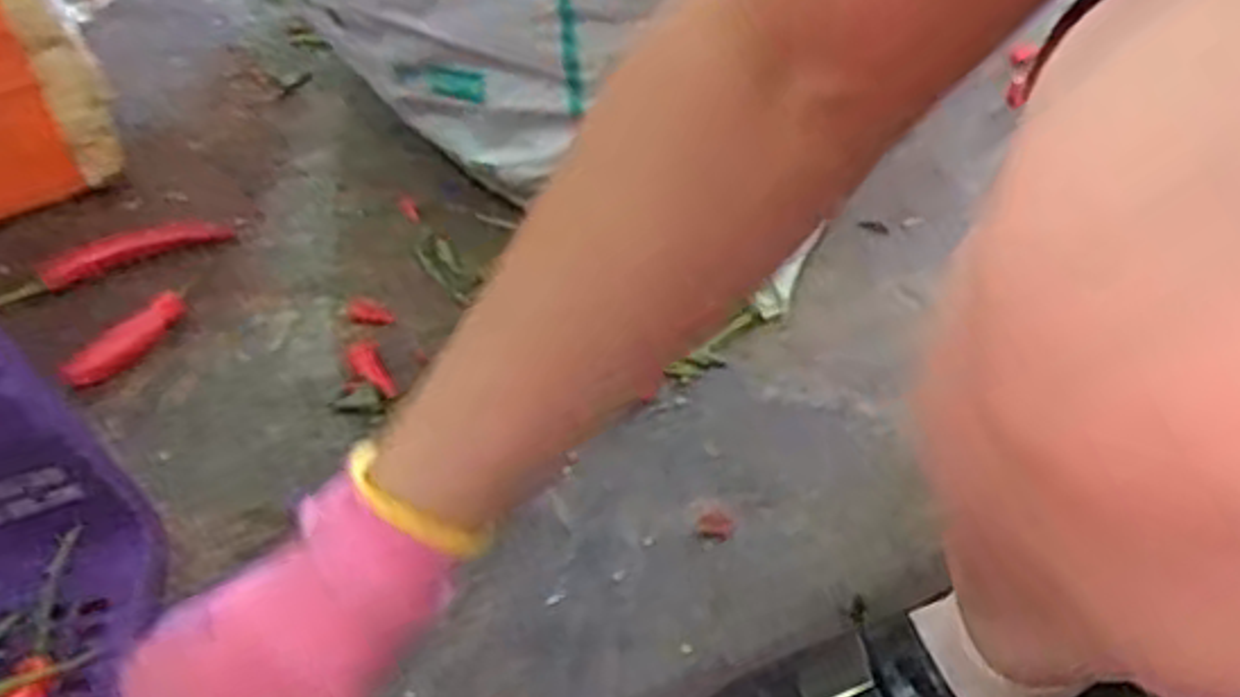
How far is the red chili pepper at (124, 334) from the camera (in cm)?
73.4
